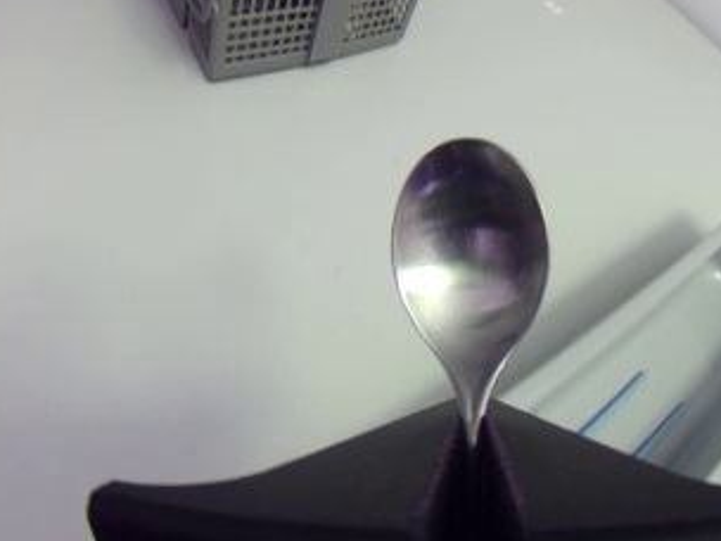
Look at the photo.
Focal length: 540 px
How far is it from the spot at pixel (x=46, y=345) over to the spot at pixel (x=186, y=236)? Use m. Tell me briefly. I'd say 0.084 metres.
Which one's further back, the spot at pixel (x=665, y=48) or the spot at pixel (x=710, y=252)? Tell me briefly. Farther: the spot at pixel (x=665, y=48)
distance from camera to the spot at pixel (x=266, y=126)? Use m. Tell me briefly. 0.293 metres or so.
So is the spot at pixel (x=643, y=162) further from the camera than 0.6 metres, would you say? Answer yes or no. No.
How long would a straight line from the spot at pixel (x=266, y=126) to the spot at pixel (x=449, y=276) be? Use m. Tell me briefly. Best guess: 0.222 metres.
Determine the distance from the spot at pixel (x=710, y=252) to the spot at pixel (x=643, y=162). Use m. Tell me briefly. Best guess: 0.141 metres.
